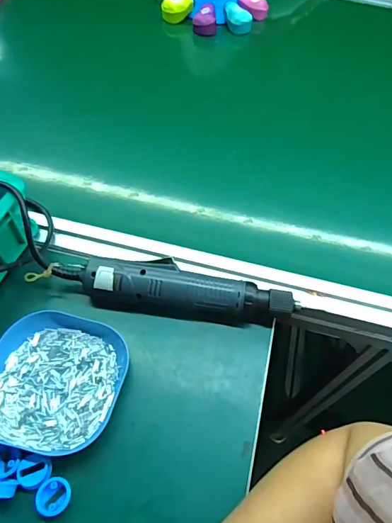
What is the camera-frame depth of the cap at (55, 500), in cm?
34.0
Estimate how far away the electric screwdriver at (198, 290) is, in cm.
44.2
